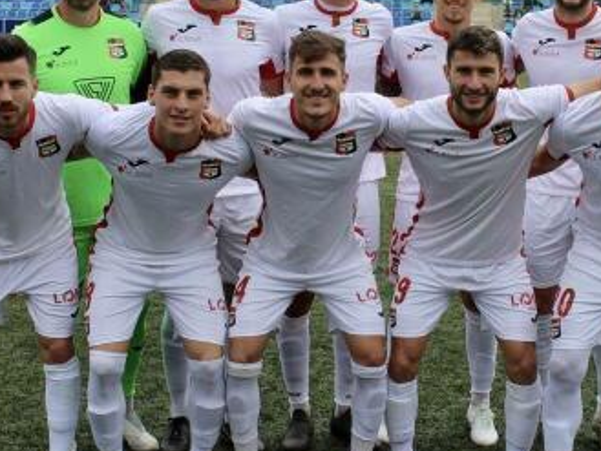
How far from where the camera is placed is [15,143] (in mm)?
4442

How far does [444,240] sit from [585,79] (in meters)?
1.20

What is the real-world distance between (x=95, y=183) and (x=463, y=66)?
6.32ft

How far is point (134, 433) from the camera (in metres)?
5.15

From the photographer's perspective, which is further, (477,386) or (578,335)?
(477,386)

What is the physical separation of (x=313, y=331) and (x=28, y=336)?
182 cm

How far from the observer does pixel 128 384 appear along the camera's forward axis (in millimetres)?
5242

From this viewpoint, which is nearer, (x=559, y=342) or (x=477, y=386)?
(x=559, y=342)

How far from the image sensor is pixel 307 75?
14.3ft

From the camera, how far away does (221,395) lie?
15.1ft

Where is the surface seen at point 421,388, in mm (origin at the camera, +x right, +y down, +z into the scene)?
(686, 924, 5816)

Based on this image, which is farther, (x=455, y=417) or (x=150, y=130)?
(x=455, y=417)

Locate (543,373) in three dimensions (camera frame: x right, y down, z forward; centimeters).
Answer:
(122, 74, 509)

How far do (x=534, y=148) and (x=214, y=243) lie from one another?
5.03ft

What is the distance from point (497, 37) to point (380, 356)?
1512 millimetres

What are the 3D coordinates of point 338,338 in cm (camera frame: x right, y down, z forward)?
(20, 58, 524)

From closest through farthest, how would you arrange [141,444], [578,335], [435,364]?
1. [578,335]
2. [141,444]
3. [435,364]

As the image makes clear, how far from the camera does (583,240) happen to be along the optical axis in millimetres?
4480

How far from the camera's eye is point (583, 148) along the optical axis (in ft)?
14.0

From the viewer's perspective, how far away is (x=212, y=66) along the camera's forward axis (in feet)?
17.0

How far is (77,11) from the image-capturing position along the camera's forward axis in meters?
5.02

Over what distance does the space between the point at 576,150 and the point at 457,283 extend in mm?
790

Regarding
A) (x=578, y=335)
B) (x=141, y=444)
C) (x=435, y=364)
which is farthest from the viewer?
(x=435, y=364)
